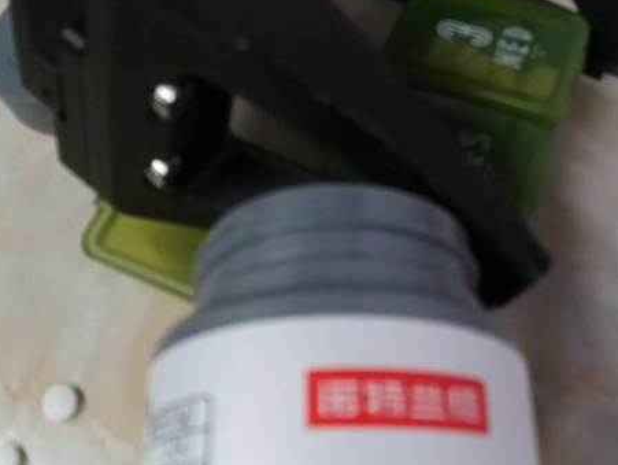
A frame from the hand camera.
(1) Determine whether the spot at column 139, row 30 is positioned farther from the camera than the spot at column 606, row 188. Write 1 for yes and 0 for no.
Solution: 0
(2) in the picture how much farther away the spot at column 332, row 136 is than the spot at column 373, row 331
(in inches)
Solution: 1.0
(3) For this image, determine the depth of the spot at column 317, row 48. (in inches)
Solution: 3.6
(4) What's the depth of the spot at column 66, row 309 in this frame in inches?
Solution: 6.4
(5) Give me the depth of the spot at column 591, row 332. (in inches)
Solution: 5.3
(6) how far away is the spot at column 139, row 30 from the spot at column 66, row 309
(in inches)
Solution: 3.7
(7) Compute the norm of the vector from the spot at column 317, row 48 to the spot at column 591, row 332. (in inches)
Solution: 3.3
